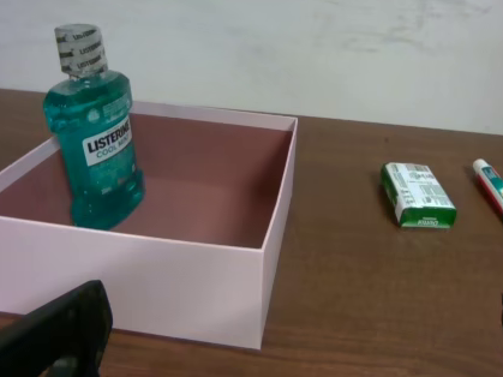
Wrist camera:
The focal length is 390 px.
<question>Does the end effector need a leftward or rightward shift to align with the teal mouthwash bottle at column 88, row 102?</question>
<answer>left</answer>
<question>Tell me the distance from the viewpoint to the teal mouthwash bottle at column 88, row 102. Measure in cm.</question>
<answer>29.4 cm</answer>
